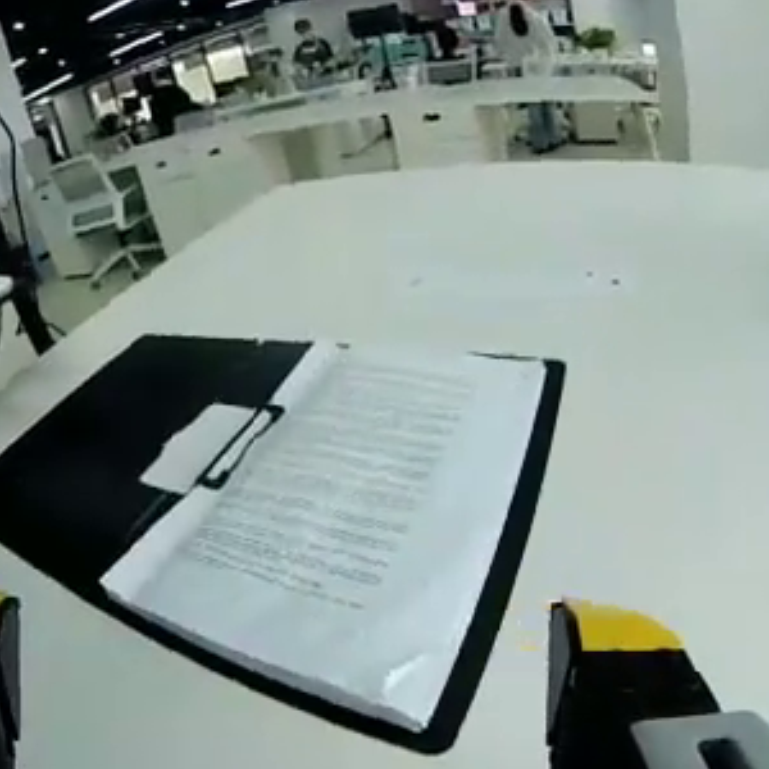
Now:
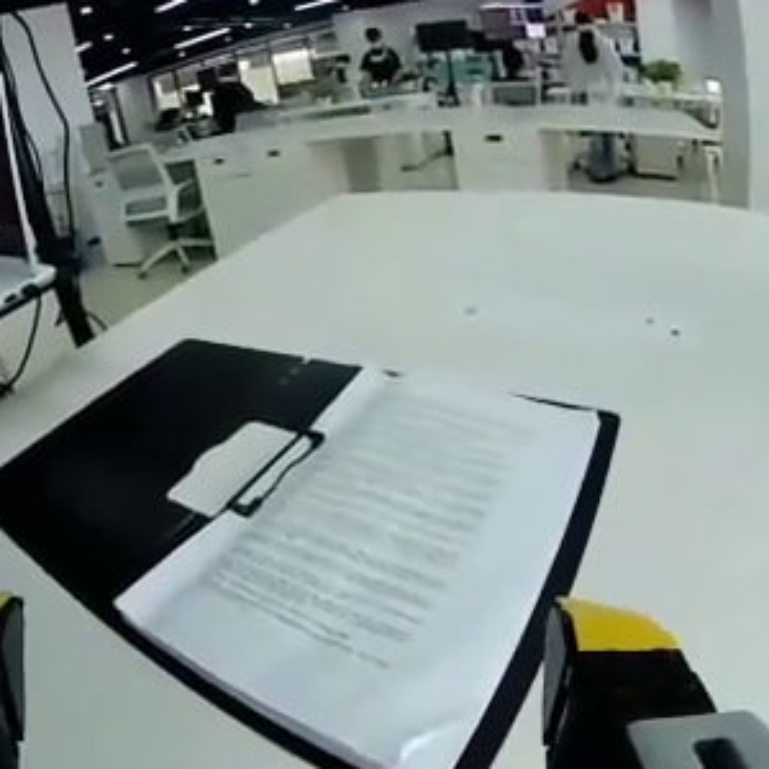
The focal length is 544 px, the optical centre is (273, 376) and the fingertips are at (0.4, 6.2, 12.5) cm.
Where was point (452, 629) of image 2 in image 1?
[420, 567]
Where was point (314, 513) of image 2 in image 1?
[279, 478]
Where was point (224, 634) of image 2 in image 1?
[204, 597]
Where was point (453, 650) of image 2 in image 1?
[424, 586]
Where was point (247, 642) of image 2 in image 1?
[226, 601]
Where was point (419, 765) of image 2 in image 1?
[403, 696]
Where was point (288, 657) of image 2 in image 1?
[266, 610]
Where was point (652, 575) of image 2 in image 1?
[610, 506]
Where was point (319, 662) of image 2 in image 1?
[296, 611]
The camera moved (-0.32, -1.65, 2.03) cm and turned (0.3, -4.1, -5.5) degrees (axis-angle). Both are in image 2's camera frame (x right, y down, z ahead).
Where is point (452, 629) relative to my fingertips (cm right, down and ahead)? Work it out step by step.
Same point in image 1: (420, 567)
Lens distortion: too large to triangulate
Depth ≈ 24.5 cm
Right of the camera ≈ 9.1 cm
Down from the camera ≈ 12.9 cm
From the fingertips = (right, down, depth) - fingertips = (9.1, 12.9, 24.5) - (0.4, 6.2, 12.5) = (8.7, 6.7, 12.0) cm
Between the fingers? no
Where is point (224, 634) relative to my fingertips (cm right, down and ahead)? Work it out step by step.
Same point in image 1: (204, 597)
Lens distortion: too large to triangulate
Depth ≈ 27.6 cm
Right of the camera ≈ -2.7 cm
Down from the camera ≈ 14.3 cm
From the fingertips = (right, down, depth) - fingertips = (-2.7, 14.3, 27.6) - (0.4, 6.2, 12.5) = (-3.1, 8.1, 15.1) cm
Between the fingers? no
